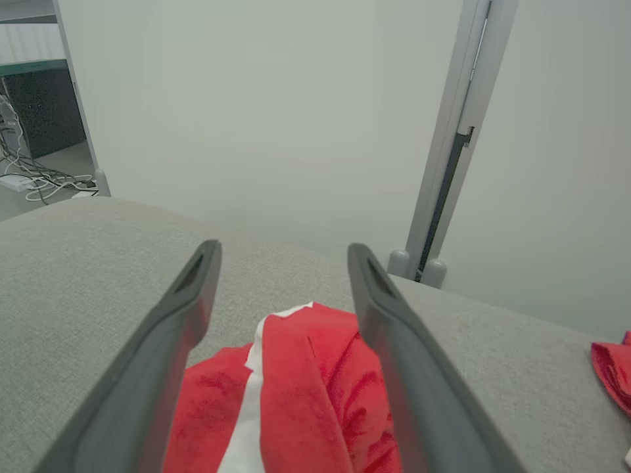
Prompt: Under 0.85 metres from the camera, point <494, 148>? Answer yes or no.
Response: Yes

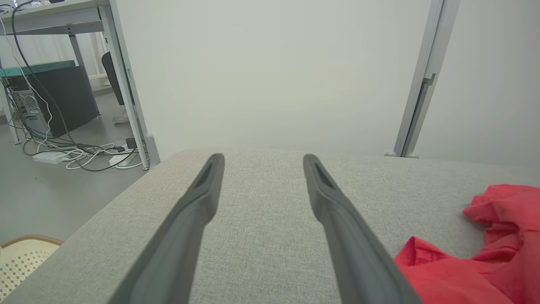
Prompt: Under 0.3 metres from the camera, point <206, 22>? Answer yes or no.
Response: No

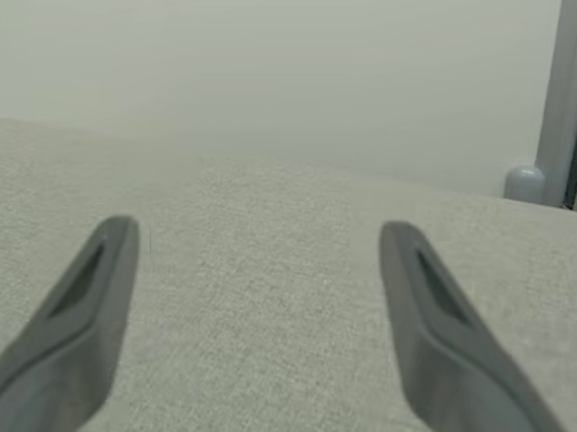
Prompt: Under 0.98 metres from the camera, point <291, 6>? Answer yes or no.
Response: Yes

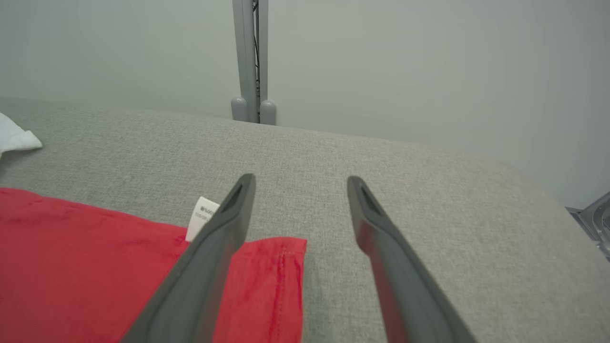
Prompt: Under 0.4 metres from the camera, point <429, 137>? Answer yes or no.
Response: No

